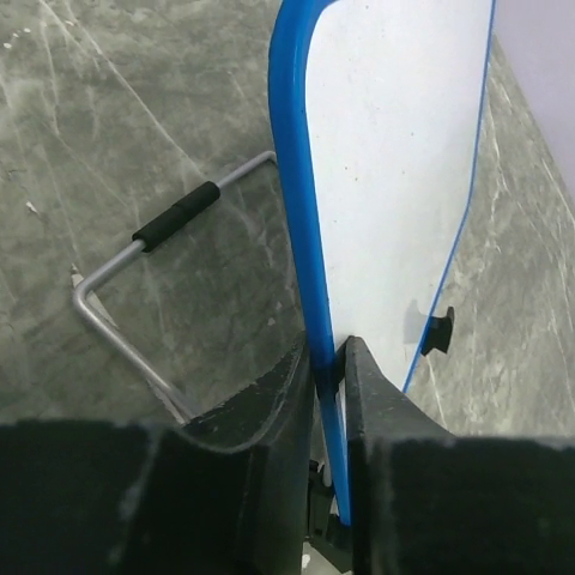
Align with the black sleeve at <176, 217>: left or right? Answer: left
Robot, how far forward along the gripper's pointing direction is the black sleeve at <176, 217> from your fingertips (cm)? Answer: ~8.9 cm
